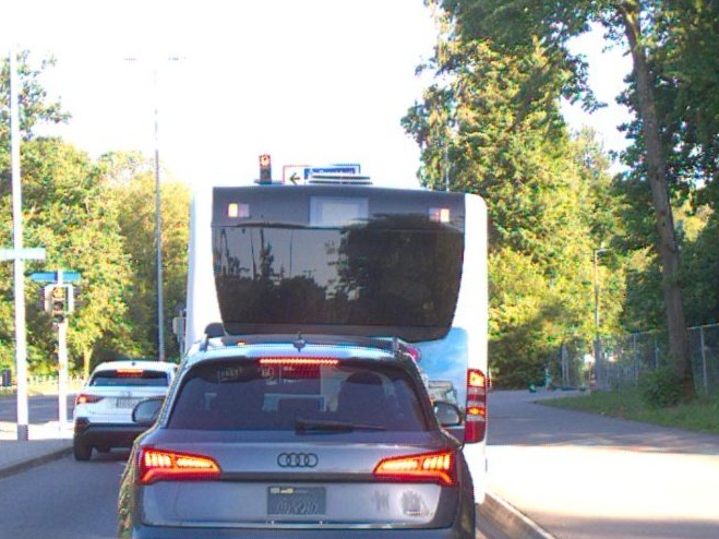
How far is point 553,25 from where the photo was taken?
1577 inches

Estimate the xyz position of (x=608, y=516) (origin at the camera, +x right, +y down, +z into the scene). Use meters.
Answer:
(2.14, 2.03, 15.09)

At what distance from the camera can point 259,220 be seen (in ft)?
47.6

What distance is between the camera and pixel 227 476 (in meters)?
8.63

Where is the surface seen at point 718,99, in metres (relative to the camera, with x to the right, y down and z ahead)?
(8.94, -4.01, 44.11)

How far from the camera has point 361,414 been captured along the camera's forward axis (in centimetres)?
878

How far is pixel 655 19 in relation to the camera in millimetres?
41765

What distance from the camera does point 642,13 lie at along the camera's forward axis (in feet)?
138

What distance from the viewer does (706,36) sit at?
4708 cm

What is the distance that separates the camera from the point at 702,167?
181 ft

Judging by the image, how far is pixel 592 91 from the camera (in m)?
46.7

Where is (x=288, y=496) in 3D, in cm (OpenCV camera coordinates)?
(-35, 107, 865)
